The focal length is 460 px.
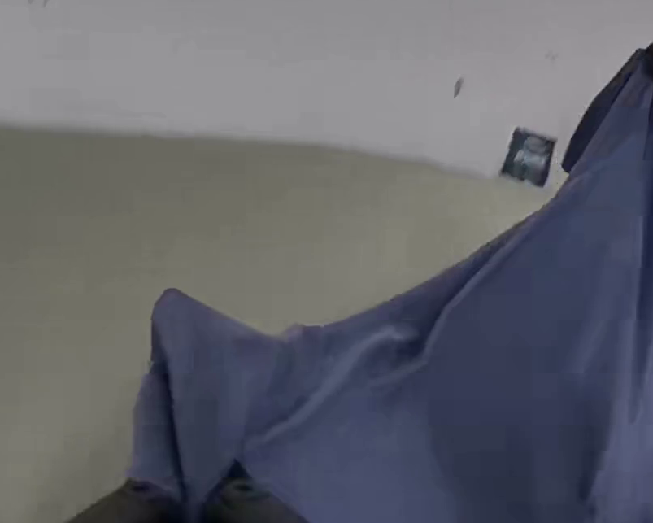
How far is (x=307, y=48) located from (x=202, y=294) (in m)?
0.69

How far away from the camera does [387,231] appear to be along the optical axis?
28.83 inches

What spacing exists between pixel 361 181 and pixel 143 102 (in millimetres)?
497

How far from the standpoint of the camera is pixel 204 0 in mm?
831

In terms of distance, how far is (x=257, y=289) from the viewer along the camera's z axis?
51.7 centimetres

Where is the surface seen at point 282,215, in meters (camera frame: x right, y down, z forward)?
(-0.064, -0.069, 0.685)

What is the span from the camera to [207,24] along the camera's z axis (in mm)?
862

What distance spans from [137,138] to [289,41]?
0.39m

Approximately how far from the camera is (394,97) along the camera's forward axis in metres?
1.07

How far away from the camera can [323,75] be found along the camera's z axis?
99.5 centimetres

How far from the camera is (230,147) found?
902 millimetres

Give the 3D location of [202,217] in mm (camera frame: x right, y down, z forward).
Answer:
(-171, -62, 623)

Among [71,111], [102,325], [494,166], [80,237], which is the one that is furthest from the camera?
[494,166]

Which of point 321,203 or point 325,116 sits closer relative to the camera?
point 321,203

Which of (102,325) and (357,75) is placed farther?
(357,75)

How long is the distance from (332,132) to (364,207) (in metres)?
0.36

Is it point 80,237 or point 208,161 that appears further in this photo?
point 208,161

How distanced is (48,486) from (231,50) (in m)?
0.89

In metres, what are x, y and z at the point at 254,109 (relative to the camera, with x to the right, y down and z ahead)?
(-0.149, -0.342, 0.996)

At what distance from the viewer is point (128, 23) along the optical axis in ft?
2.65

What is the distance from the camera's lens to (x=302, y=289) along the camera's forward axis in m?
0.54

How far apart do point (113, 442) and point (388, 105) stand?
0.98m

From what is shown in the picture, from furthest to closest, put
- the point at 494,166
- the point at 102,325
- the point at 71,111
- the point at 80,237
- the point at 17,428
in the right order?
the point at 494,166
the point at 71,111
the point at 80,237
the point at 102,325
the point at 17,428
